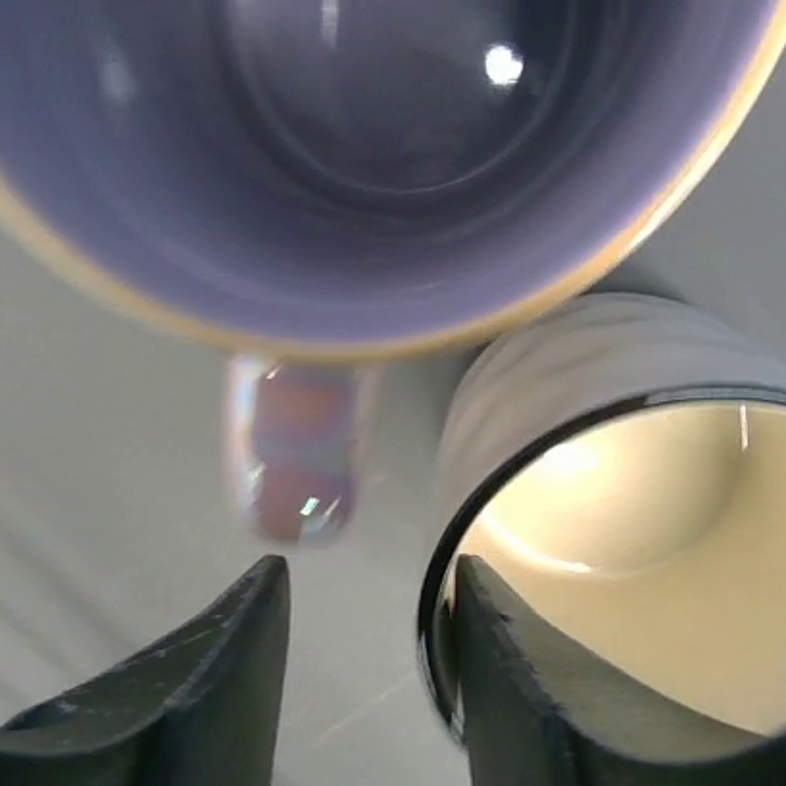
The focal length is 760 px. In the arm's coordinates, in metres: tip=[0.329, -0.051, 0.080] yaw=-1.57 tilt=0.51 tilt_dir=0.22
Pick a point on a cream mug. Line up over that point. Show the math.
Cream mug: pixel (721, 529)
Spot straight below the gripper: (402, 453)
Offset right in the picture ≈ 0.085 m
Offset up in the picture ≈ -0.012 m
Picture right, in the arm's axes = (cos(yaw), sin(yaw)) = (cos(-1.57), sin(-1.57)) = (0.001, -1.000)
Picture up, in the arm's axes = (-sin(yaw), cos(yaw)) = (1.000, 0.001)
Move = offset right · picture right + offset up · picture up = 0.085 · (0.001, -1.000) + (-0.012) · (1.000, 0.001) = (-0.012, -0.085) m
Goal = tip + move = (0.329, -0.051) + (-0.012, -0.085) = (0.317, -0.136) m
Distance to move = √((-0.012)² + (-0.085)²) = 0.086 m
Lined up before the move (within 0.02 m)? 0.086 ≥ 0.02, so no
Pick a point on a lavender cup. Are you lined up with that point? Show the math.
Lavender cup: pixel (327, 191)
Spot straight below the gripper: (402, 453)
Offset right in the picture ≈ -0.018 m
Offset up in the picture ≈ 0.069 m
Picture right, in the arm's axes = (cos(yaw), sin(yaw)) = (cos(-1.57), sin(-1.57)) = (0.001, -1.000)
Picture up, in the arm's axes = (-sin(yaw), cos(yaw)) = (1.000, 0.001)
Move = offset right · picture right + offset up · picture up = -0.018 · (0.001, -1.000) + 0.069 · (1.000, 0.001) = (0.069, 0.018) m
Goal = tip + move = (0.329, -0.051) + (0.069, 0.018) = (0.398, -0.033) m
Distance to move = √(0.069² + 0.018²) = 0.071 m
Lined up (within 0.02 m)? 0.071 ≥ 0.02, so no
